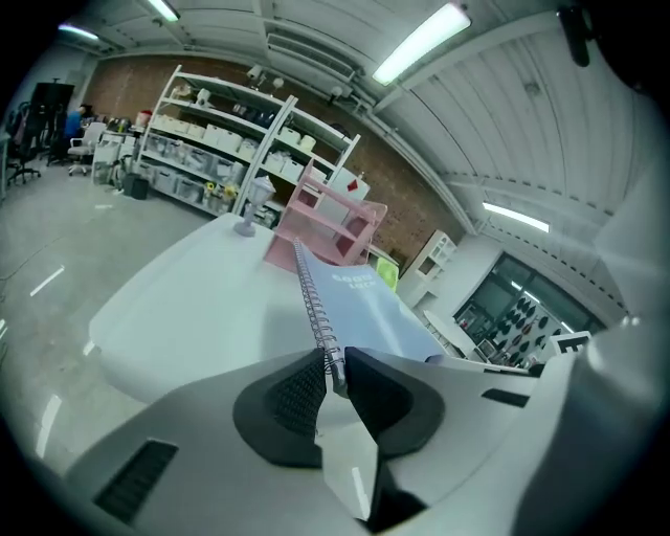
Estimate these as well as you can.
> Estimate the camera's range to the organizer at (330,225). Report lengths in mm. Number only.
399
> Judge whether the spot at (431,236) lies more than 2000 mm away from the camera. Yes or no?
Yes.
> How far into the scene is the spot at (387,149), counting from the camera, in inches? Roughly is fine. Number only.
94
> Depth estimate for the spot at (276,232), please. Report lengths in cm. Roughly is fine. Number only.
38
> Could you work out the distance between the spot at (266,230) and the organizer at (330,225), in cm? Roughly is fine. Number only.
33
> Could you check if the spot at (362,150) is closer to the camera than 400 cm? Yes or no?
Yes.
